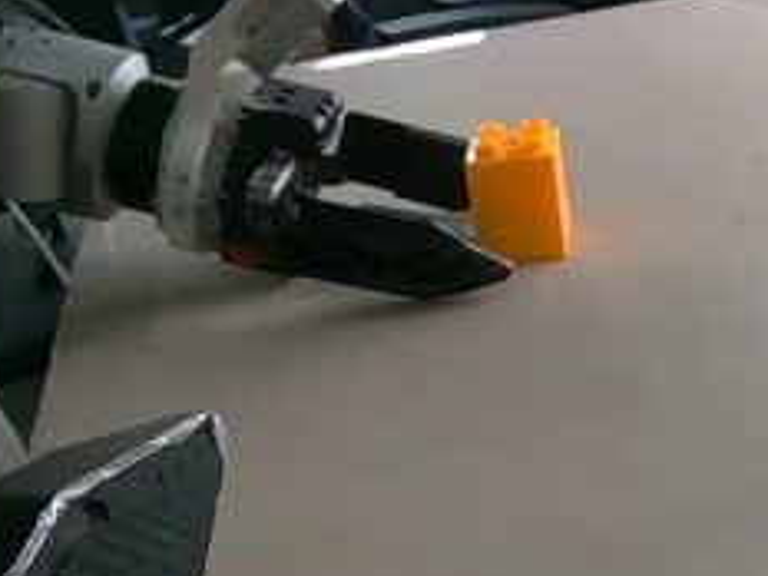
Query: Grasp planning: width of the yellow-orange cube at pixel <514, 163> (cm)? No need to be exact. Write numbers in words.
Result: three centimetres
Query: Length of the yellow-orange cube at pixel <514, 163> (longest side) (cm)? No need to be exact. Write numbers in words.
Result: four centimetres
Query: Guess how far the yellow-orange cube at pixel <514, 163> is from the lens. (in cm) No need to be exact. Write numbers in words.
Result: forty-three centimetres
